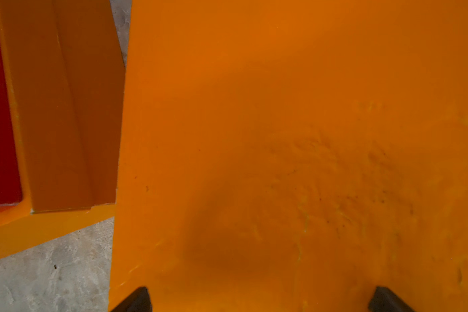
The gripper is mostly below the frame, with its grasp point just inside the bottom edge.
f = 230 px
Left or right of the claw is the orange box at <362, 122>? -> Right
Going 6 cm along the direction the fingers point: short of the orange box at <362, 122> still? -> No
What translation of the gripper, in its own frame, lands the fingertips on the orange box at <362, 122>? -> Right by 4.4 cm, up by 6.0 cm, forward by 4.3 cm
